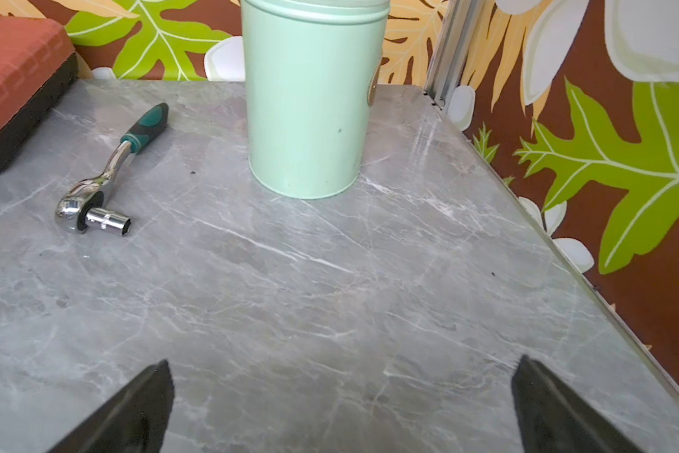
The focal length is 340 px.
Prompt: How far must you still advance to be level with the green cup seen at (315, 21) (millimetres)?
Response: 163 millimetres.

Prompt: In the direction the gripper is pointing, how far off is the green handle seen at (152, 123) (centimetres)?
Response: 23.9 centimetres.

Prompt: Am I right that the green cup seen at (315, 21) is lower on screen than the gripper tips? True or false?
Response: False.

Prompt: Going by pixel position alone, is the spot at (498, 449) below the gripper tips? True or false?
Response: True.

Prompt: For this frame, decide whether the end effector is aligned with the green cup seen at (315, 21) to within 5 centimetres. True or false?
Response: False.

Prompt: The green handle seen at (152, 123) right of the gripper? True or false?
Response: False.

